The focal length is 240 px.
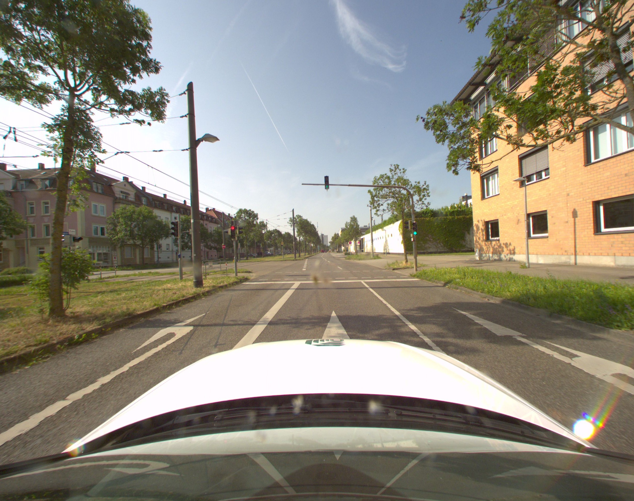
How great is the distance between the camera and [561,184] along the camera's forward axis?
12594 millimetres

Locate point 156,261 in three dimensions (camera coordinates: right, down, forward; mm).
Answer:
(-36170, 2624, 51922)

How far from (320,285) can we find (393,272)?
22.6 feet

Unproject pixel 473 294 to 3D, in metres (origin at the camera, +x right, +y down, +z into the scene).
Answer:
(4.85, 1.42, 7.57)

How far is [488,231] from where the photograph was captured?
1861 cm

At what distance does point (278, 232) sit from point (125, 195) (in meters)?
39.0

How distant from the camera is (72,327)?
4535mm

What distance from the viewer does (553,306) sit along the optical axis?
507cm

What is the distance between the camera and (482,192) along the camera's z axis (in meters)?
18.9

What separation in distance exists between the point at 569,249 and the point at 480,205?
774 cm

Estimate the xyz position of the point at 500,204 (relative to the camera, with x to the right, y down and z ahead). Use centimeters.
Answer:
(1282, -312, 1699)

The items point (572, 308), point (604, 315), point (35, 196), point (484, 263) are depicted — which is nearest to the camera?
point (604, 315)

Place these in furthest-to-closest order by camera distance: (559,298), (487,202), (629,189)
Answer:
1. (487,202)
2. (629,189)
3. (559,298)

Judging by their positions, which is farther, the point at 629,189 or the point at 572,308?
the point at 629,189

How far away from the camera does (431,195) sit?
53.4 feet

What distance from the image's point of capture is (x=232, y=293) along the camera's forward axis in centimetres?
890

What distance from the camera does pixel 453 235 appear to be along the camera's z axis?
123ft

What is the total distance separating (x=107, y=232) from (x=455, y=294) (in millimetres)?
46450

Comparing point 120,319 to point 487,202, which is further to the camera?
point 487,202

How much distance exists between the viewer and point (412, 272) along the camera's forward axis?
13273mm

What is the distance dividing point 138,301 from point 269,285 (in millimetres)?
4830

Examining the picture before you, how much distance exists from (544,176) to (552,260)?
485 cm

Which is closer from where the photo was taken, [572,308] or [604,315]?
[604,315]
